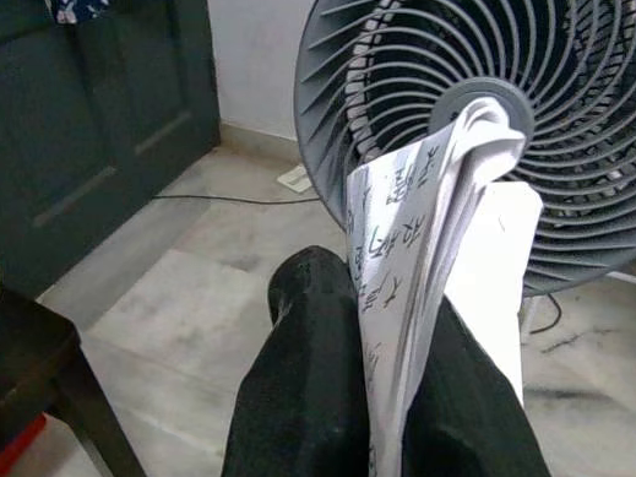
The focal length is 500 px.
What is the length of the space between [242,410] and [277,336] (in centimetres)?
1.2

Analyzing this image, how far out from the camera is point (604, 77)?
0.906ft

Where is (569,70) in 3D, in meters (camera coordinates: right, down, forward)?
(0.141, -0.094, 0.280)

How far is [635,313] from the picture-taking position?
3.385ft

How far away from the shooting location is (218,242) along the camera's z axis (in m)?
1.187

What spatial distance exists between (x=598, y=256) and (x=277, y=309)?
28.3 cm

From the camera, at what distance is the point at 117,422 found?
2.076ft

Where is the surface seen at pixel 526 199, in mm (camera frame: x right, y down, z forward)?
(51, -10, 122)

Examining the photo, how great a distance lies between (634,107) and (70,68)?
1.008 metres

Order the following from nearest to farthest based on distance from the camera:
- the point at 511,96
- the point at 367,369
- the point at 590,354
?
1. the point at 367,369
2. the point at 511,96
3. the point at 590,354

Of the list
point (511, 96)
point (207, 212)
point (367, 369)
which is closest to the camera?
point (367, 369)

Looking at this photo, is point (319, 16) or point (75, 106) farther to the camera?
point (75, 106)

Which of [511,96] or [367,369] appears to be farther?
[511,96]

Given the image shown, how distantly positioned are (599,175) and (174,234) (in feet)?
3.439

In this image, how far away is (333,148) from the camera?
0.358m

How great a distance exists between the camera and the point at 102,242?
3.870ft

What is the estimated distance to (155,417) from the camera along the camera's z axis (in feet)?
2.854

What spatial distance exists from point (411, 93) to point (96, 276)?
3.194ft

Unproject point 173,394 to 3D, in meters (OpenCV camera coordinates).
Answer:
(-0.263, 0.284, 0.901)

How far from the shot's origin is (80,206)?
1.096 metres

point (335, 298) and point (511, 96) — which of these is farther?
point (511, 96)

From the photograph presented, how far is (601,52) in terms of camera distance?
272 mm

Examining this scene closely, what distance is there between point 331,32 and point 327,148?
0.253 feet
